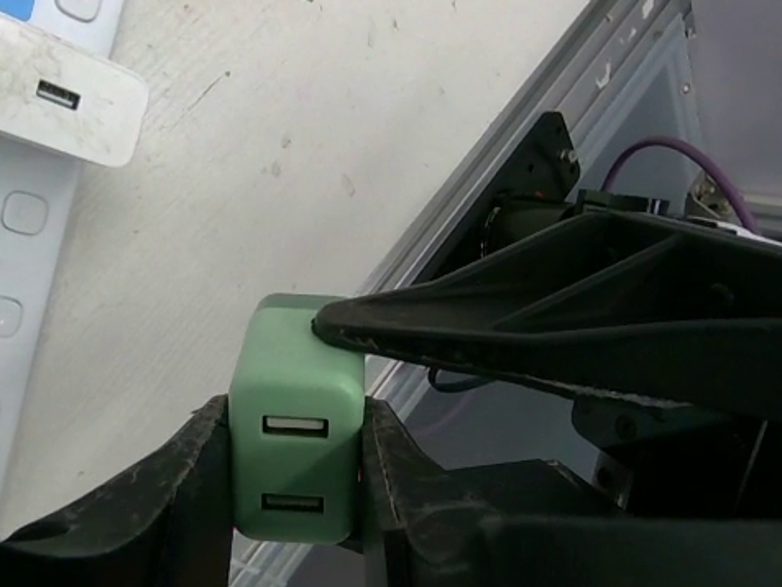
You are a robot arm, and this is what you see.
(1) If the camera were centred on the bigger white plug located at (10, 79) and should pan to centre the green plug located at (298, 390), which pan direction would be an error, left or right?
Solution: left
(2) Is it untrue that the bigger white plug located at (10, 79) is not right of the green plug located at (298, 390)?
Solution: no
